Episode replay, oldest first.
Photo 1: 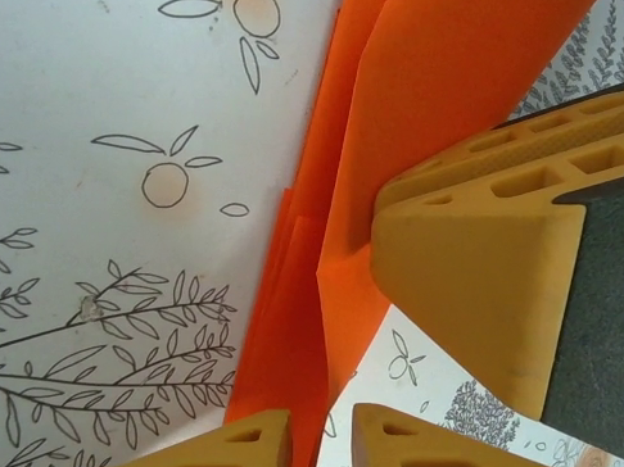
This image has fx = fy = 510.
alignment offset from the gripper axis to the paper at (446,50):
Right by 0.026 m, then up by 0.063 m
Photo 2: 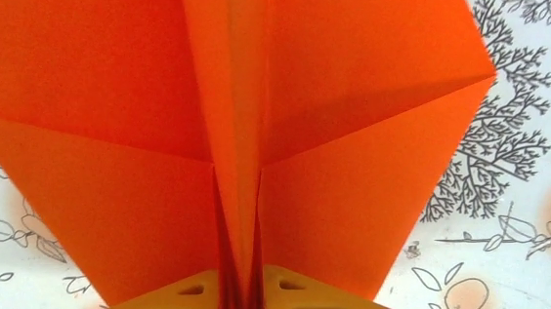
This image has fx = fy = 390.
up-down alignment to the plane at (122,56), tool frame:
Up by 0.052 m
